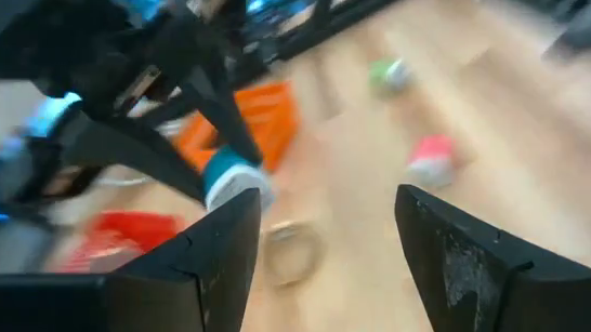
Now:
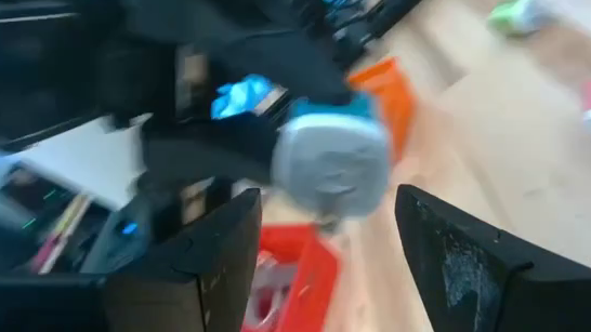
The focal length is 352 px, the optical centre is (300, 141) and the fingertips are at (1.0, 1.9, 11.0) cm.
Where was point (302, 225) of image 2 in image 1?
[170, 216]
